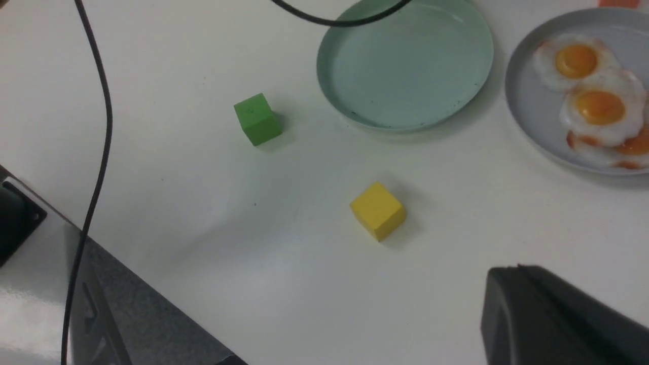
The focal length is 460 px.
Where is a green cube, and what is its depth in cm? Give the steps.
Location: (256, 119)
Edge pixels: (248, 99), (268, 140)
Size in pixels = sqrt((268 - 248)^2 + (140 - 99)^2) = 46 px
Physical size: about 4.8 cm
Distance from the camera = focal length * physical size / size in pixels = 460 * 4.8 / 46 = 48.0 cm
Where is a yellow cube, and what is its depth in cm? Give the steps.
Location: (378, 210)
Edge pixels: (362, 193), (395, 228)
Size in pixels = sqrt((395 - 362)^2 + (228 - 193)^2) = 48 px
Physical size: about 4.5 cm
Distance from the camera = focal length * physical size / size in pixels = 460 * 4.5 / 48 = 43.1 cm
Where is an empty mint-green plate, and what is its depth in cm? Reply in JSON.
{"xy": [405, 66], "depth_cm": 50.5}
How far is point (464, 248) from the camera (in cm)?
41.6
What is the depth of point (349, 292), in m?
0.42
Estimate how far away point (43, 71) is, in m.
0.62
